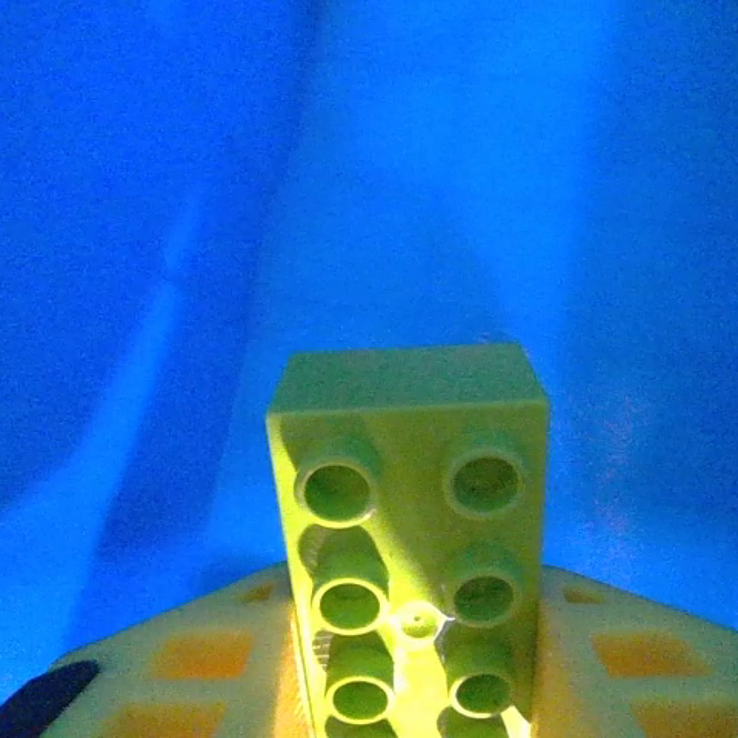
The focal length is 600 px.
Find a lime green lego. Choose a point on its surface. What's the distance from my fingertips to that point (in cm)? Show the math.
Where the fingertips would meet: at (421, 598), depth ≈ 9.3 cm
Lime green lego: at (408, 452), depth ≈ 7.0 cm
Ahead = object depth - fingertip depth = 7.0 - 9.3 = -2.3 cm
Right of the fingertips ≈ -0.2 cm
Down from the fingertips ≈ -2.6 cm
Total distance = √(ahead² + right² + down²) = √((-2.3)² + (-0.2)² + (-2.6)²) = 3.5 cm
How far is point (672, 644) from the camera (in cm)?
6.9
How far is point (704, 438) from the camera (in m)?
0.14
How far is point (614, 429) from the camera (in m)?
0.14
